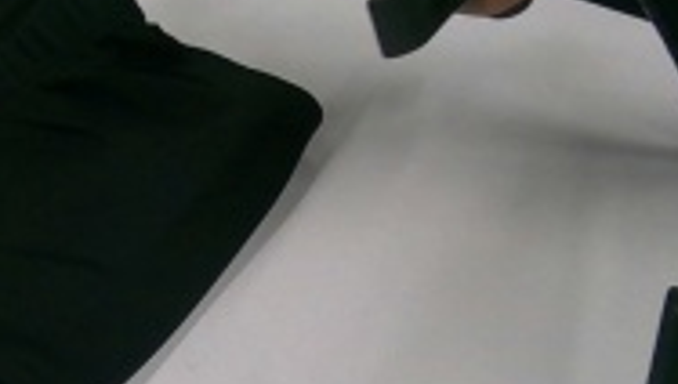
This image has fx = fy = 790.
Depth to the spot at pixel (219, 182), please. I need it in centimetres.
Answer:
about 30.6 centimetres
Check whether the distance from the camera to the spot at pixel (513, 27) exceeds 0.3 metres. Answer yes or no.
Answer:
yes
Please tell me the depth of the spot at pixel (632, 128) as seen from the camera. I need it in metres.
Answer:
about 0.467 metres
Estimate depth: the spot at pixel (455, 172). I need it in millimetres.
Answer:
about 387 millimetres
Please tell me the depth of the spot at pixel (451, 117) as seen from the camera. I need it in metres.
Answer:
about 0.428 metres
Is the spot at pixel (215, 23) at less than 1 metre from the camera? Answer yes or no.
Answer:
yes
